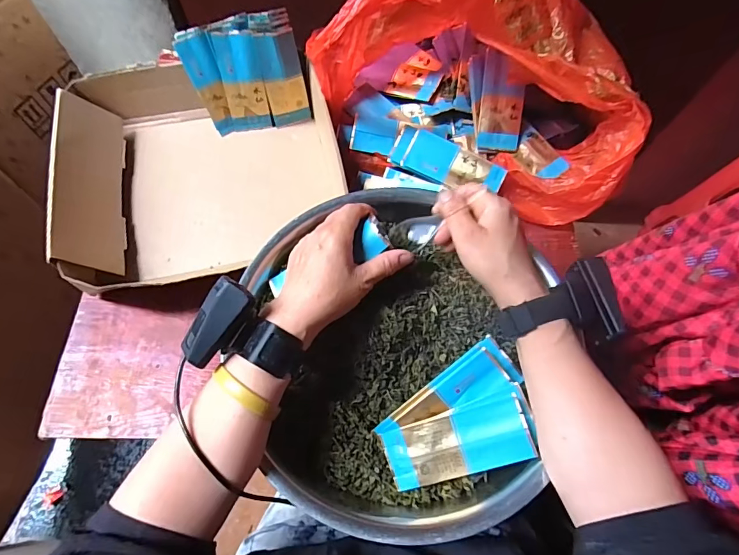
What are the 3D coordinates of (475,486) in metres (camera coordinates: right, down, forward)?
(0.099, 0.195, 0.391)

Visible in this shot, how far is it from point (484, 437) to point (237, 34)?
55.7cm

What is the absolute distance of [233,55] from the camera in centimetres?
55.4

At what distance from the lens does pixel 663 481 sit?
1.002ft

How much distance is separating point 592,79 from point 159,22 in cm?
71.8

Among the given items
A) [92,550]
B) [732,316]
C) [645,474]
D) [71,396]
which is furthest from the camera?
[71,396]

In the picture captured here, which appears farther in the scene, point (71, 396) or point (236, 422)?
point (71, 396)

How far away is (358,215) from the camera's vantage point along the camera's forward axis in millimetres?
395

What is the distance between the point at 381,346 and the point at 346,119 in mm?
351

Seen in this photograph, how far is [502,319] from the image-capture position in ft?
1.20

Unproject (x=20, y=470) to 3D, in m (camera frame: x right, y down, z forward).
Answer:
(-0.641, 0.354, 0.768)

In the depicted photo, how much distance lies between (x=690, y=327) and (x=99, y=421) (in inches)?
23.74

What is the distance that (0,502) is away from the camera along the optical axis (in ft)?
2.45

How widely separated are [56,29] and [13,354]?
1.977 feet

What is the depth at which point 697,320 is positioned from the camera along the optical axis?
15.21 inches

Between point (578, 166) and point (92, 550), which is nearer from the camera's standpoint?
point (92, 550)

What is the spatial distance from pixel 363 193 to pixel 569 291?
234 millimetres

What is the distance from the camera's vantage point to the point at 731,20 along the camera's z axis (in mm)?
686

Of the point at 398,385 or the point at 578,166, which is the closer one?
the point at 398,385

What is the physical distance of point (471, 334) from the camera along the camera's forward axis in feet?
1.36

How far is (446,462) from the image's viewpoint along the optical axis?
0.38 meters

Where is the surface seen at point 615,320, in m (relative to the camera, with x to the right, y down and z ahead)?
(0.196, 0.034, 0.333)

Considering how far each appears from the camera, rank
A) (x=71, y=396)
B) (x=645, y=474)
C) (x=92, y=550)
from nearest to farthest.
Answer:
(x=92, y=550)
(x=645, y=474)
(x=71, y=396)
